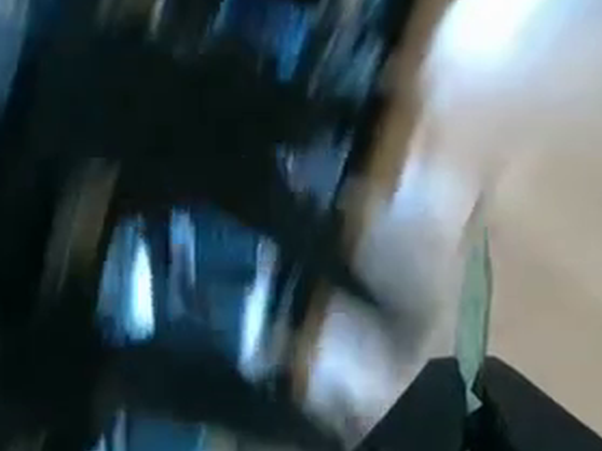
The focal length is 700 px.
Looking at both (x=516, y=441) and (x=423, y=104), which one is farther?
(x=423, y=104)

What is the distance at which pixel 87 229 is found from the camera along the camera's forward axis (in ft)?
0.496

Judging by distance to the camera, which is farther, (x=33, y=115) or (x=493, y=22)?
(x=493, y=22)

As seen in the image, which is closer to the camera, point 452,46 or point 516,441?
point 516,441

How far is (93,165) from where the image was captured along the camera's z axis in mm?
147

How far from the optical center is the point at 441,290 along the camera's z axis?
1.477 feet

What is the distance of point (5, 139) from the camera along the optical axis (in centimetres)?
14.6

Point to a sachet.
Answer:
(475, 313)

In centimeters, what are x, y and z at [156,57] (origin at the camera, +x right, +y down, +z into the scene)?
(-2.9, -3.4, 14.9)

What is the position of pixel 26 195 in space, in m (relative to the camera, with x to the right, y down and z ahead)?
(-0.054, -0.006, 0.148)

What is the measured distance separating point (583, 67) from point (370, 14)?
0.256 metres

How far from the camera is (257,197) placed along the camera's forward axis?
157 mm

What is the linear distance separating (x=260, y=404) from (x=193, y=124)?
0.203 feet

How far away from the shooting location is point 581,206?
1.094 feet

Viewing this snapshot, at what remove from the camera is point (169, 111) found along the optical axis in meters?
0.151

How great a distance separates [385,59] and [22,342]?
0.479 meters

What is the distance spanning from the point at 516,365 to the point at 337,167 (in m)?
0.315

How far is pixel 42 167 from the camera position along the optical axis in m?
0.146
